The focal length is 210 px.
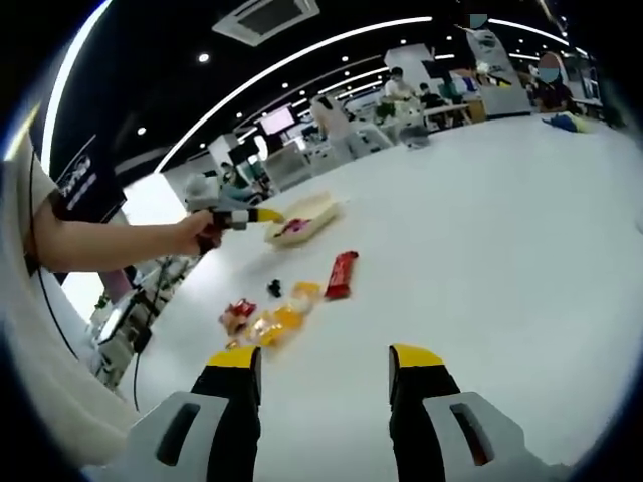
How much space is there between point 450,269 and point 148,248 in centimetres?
45.1

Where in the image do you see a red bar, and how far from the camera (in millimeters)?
[342, 273], 285 millimeters

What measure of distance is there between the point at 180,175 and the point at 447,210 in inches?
245.03

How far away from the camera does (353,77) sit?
4548 mm

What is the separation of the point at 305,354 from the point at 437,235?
23.6 centimetres

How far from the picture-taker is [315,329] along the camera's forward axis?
24.0cm

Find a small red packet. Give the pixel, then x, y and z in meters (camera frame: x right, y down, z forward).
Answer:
(238, 311), at (-0.145, 0.105, 0.325)

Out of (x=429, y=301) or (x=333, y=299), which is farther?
(x=333, y=299)

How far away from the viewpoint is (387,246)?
1.018ft

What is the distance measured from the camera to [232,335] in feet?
0.967

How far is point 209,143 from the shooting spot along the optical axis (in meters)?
4.916

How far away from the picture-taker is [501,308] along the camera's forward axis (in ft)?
0.467

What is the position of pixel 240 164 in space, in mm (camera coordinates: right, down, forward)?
(-1599, -1613, 3588)

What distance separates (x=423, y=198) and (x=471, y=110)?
3964mm

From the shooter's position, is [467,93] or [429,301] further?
[467,93]

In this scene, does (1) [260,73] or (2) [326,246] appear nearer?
(2) [326,246]

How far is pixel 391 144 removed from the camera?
3.193ft

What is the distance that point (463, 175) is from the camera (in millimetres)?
379

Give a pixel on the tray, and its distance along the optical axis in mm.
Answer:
(311, 209), 586 mm

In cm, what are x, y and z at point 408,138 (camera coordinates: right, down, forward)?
(33.4, -44.4, 71.9)
